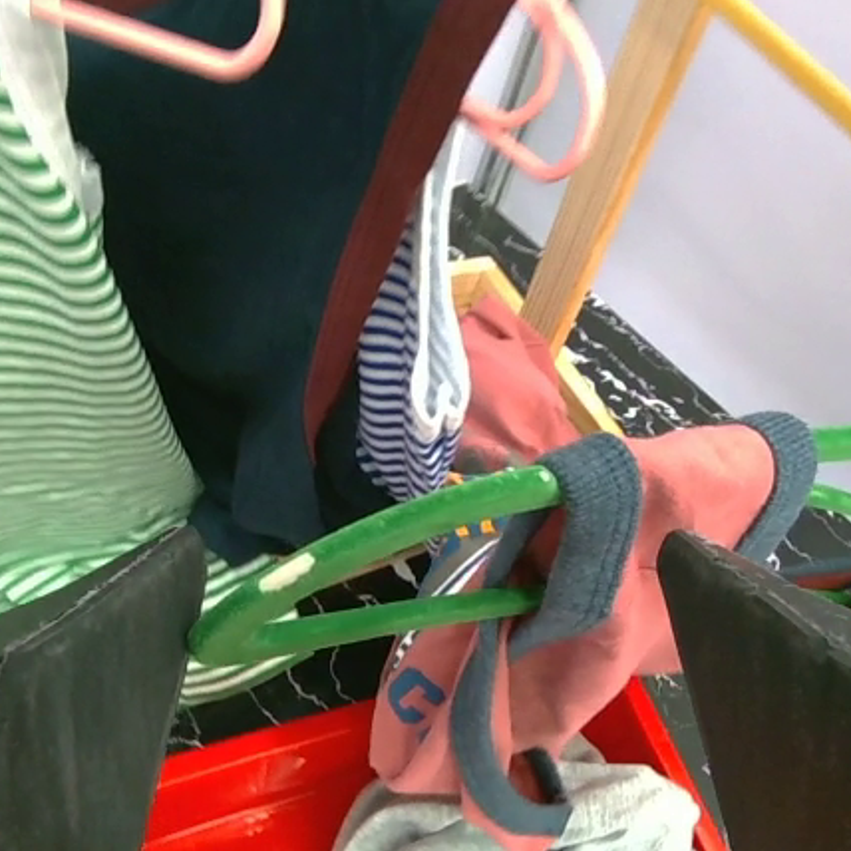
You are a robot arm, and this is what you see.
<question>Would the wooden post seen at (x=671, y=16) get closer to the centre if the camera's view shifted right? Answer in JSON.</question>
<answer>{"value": "yes"}</answer>
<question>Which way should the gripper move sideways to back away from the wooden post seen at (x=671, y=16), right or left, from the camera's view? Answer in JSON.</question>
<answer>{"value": "left"}</answer>
